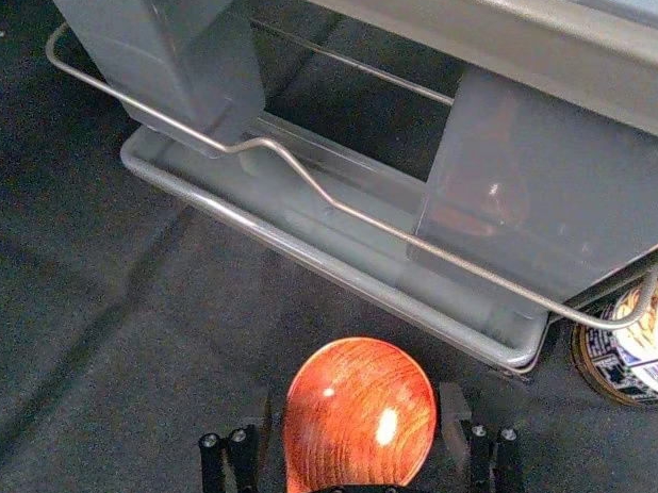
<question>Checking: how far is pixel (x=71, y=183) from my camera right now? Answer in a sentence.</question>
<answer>It's roughly 24.0cm from the lens.</answer>
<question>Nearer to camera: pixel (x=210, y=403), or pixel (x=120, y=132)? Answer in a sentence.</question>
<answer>Pixel (x=210, y=403) is nearer the lens.</answer>
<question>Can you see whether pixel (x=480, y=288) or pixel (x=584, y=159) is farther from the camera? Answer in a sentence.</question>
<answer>My answer is pixel (x=480, y=288).</answer>
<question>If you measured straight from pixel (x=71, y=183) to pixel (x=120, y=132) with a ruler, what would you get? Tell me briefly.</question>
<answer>Approximately 4.2cm.</answer>
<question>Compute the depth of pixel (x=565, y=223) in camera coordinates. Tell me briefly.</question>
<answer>11.0cm from the camera.</answer>
